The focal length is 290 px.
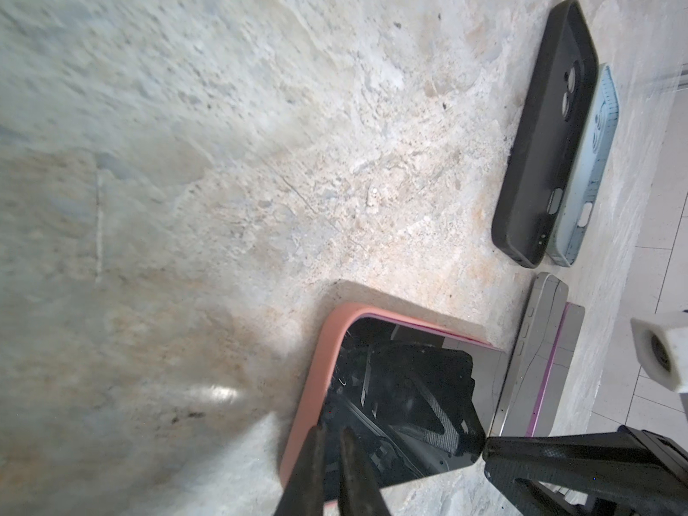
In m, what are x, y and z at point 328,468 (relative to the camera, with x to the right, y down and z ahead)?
(-0.006, 0.072, 0.101)

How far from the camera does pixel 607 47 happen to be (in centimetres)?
27.6

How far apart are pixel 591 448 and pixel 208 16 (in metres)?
0.262

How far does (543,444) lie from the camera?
181mm

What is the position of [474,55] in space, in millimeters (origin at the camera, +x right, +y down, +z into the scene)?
(63, -91, 149)

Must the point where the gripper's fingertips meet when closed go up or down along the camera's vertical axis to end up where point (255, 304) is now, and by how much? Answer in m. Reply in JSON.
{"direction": "up", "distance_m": 0.042}

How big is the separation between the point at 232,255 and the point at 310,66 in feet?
0.198

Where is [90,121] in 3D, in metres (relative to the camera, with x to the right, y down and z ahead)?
(-0.055, -0.028, 0.061)

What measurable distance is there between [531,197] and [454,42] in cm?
11.9

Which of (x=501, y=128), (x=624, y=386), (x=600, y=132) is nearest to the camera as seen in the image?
(x=501, y=128)

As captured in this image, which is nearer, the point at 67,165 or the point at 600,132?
the point at 67,165

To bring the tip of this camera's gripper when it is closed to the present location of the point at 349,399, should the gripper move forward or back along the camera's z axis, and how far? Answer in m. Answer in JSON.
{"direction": "forward", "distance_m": 0.020}

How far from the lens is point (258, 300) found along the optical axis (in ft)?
0.299

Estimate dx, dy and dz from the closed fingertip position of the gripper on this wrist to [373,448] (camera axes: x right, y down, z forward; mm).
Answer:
(18, 22, 31)

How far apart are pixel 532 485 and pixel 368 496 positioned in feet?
0.599

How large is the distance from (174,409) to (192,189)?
0.190 feet

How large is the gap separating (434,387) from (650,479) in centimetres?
12.0

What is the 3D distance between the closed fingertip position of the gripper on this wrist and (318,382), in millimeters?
18

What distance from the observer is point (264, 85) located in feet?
0.277

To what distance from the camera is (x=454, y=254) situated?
0.164 meters

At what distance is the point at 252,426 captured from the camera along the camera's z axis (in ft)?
0.312

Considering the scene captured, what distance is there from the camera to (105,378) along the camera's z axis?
0.067 meters

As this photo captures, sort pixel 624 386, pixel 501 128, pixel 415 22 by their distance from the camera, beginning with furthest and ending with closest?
pixel 624 386 → pixel 501 128 → pixel 415 22

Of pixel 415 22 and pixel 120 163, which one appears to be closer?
pixel 120 163

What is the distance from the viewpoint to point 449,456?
6.66 inches

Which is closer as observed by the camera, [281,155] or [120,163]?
[120,163]

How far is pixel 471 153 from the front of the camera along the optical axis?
160 mm
